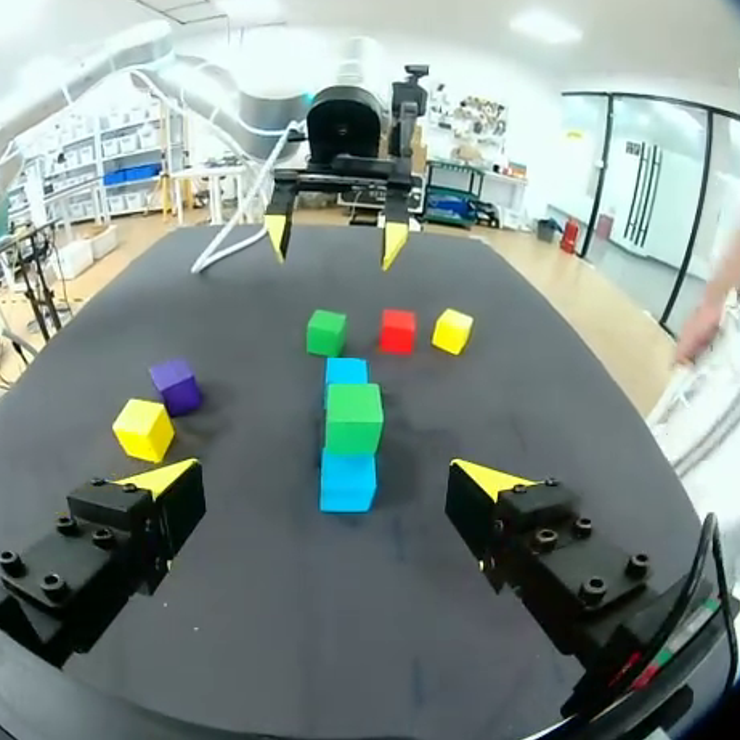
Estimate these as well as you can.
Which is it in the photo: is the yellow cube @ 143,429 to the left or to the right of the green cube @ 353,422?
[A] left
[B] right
A
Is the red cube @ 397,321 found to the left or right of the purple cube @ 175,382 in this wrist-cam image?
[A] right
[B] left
A
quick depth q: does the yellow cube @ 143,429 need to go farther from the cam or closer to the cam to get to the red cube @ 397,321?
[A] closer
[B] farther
B
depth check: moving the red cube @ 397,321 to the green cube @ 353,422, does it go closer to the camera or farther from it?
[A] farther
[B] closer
B
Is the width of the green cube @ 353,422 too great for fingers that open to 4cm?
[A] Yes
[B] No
B
